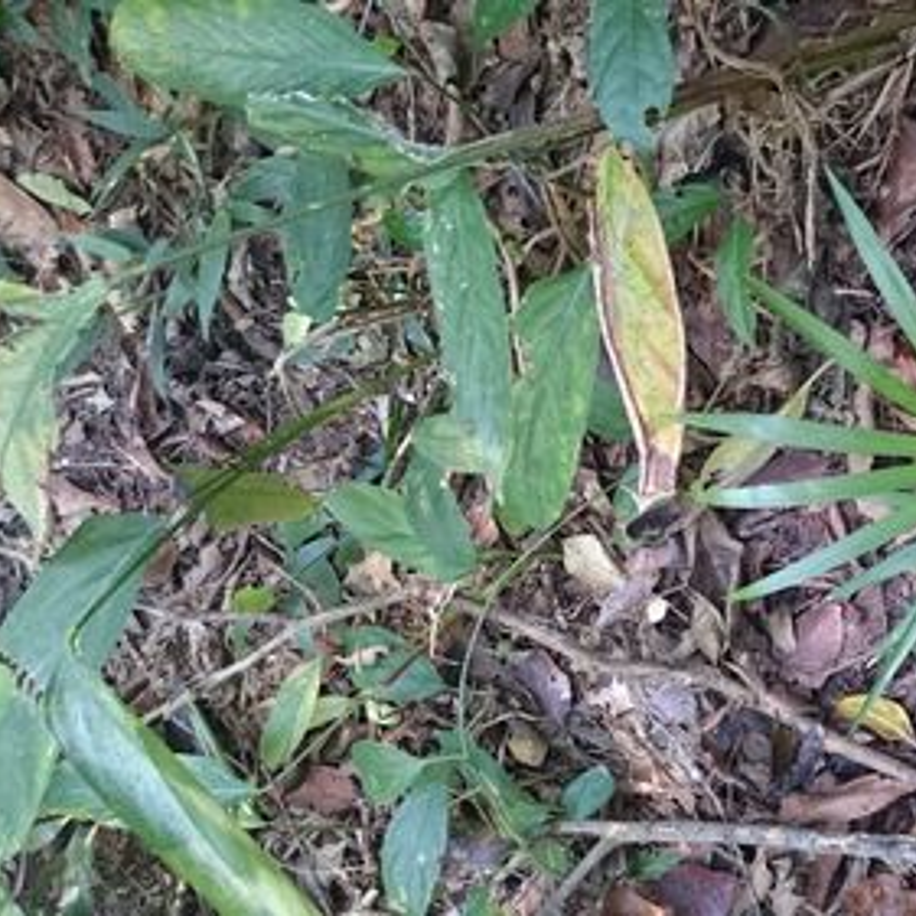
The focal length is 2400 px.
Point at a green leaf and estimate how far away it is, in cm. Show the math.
Pixel: (471, 314)
Endpoints: (451, 180), (497, 487)
Size in pixels = √((497 - 451)² + (487 - 180)²) = 310 px
Actual size ≈ 15.4 cm
Depth = focal length × actual size / size in pixels = 2400 × 15.4 / 310 = 119.2 cm
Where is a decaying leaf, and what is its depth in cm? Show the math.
Pixel: (640, 321)
Endpoints: (614, 148), (663, 500)
Size in pixels = √((663 - 614)² + (500 - 148)²) = 355 px
Actual size ≈ 18.6 cm
Depth = focal length × actual size / size in pixels = 2400 × 18.6 / 355 = 125.7 cm
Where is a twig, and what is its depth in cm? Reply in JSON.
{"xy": [728, 692], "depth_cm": 143.2}
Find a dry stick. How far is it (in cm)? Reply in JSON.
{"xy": [810, 842], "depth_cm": 140.1}
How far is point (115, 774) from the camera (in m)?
1.11
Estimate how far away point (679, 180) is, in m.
1.41
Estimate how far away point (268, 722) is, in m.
1.54
